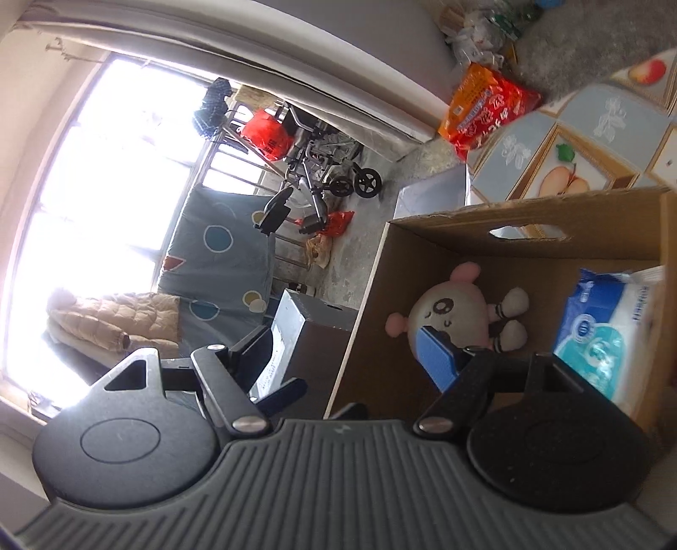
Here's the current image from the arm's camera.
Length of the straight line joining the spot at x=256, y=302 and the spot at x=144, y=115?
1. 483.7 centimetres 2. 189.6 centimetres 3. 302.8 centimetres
2.
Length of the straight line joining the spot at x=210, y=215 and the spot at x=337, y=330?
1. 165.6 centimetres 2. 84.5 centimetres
1.
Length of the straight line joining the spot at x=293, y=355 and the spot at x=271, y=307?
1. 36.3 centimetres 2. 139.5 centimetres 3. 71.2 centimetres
2.
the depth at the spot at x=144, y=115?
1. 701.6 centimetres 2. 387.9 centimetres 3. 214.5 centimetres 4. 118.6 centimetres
3.
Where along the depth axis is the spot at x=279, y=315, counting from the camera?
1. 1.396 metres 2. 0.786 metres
1.
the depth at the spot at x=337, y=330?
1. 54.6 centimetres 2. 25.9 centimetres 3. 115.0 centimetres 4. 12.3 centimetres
3.
